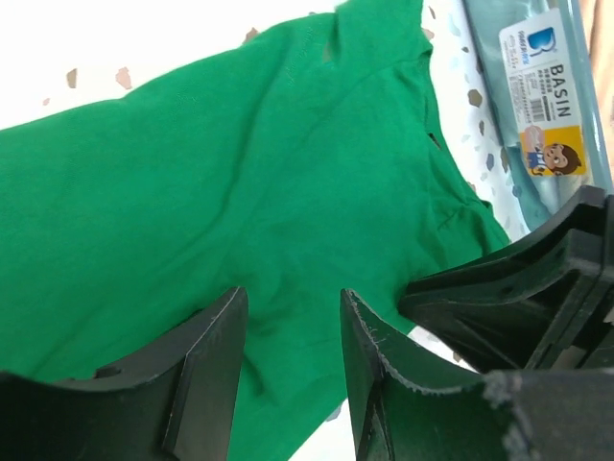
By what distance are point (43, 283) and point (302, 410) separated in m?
0.149

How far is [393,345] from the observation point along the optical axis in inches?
3.51

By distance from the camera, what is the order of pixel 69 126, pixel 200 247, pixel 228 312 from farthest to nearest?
pixel 200 247 → pixel 69 126 → pixel 228 312

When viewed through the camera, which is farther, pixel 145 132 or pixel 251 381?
pixel 251 381

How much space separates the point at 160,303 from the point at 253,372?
0.211 ft

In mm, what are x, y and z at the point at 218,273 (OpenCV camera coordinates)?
(-47, 19, 183)

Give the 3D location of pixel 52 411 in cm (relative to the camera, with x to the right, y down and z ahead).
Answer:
(-2.8, 1.9, 4.0)

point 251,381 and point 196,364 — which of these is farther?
point 251,381

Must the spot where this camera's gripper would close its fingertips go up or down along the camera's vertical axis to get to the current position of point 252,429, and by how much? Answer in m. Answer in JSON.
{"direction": "down", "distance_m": 0.081}

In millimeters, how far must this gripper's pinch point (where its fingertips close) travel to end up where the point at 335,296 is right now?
85

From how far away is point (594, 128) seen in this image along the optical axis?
0.262 m

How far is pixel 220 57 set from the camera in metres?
0.183

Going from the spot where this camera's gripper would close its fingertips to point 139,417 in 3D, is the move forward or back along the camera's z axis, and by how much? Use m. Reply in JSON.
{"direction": "back", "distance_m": 0.095}

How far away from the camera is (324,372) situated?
0.740 feet

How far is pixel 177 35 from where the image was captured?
18.3 cm

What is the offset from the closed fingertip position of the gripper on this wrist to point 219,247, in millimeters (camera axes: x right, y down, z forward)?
(-38, -18, 35)

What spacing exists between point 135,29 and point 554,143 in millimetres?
301

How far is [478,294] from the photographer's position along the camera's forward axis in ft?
0.643

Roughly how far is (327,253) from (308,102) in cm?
8.6

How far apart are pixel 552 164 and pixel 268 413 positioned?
28.9 cm

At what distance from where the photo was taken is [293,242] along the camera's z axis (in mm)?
210

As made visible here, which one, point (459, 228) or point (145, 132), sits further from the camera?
point (459, 228)

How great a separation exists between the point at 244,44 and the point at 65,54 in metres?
0.085

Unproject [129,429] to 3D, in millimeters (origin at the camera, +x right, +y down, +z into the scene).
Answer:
(-26, 28, 52)

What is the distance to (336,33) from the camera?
201mm

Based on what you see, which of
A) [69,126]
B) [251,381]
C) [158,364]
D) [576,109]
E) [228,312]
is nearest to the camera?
[158,364]

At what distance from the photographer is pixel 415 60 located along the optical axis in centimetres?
24.5
